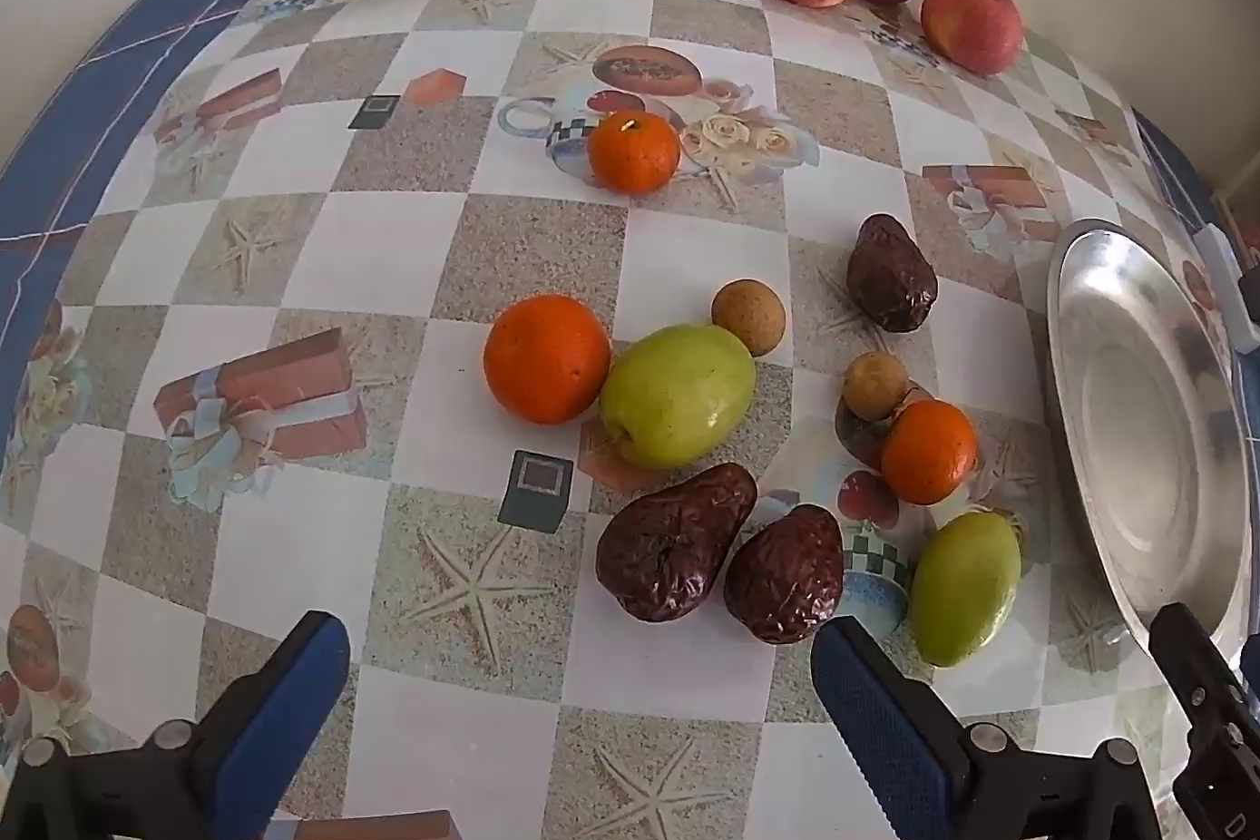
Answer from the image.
Looking at the gripper camera image, is the green fruit located at (674, 397) narrower than 3 centimetres?
Options: Yes | No
No

How must the green fruit located at (674, 397) translate in the camera frame (left/right, up/down, forward/back) to arrive where the dark fruit located at (659, 557) is?
Options: left: 0 centimetres, down: 4 centimetres, back: 1 centimetre | left: 0 centimetres, up: 4 centimetres, back: 1 centimetre
left: 0 centimetres, down: 4 centimetres, back: 1 centimetre

Is the dark fruit located at (659, 557) narrow enough to go between the gripper's fingers at their full opening of 6 centimetres?
Options: Yes | No
Yes

